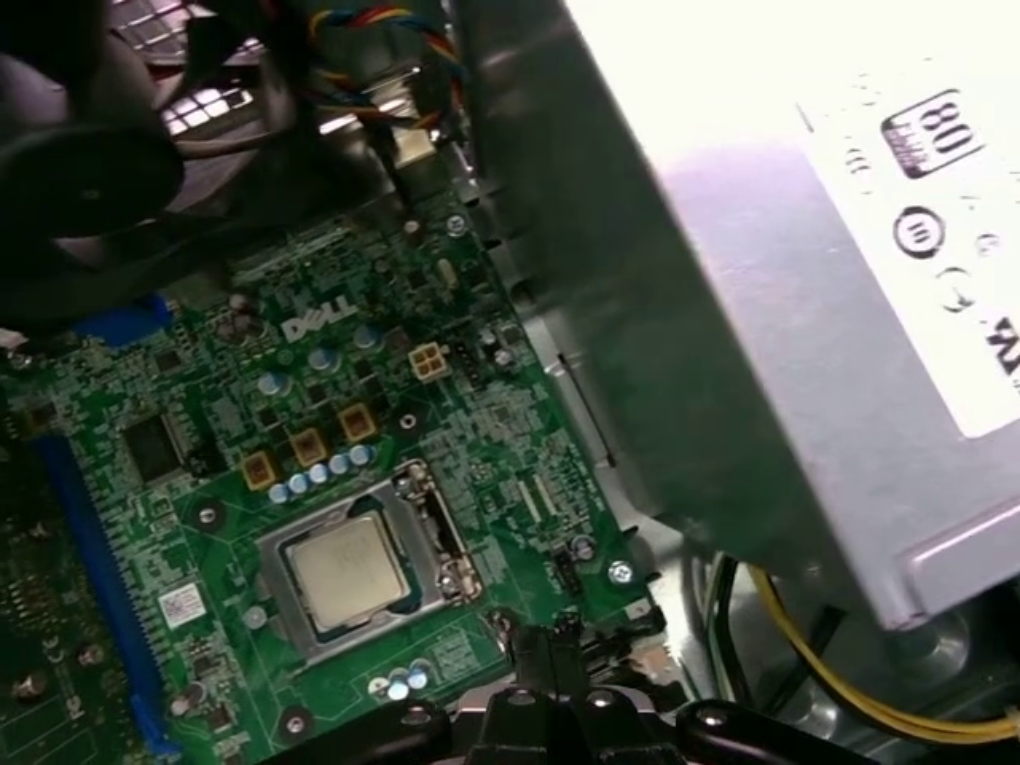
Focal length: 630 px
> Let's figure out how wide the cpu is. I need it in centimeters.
3.2 cm
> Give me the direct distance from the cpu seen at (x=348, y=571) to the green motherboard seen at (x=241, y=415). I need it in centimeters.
6.5 cm
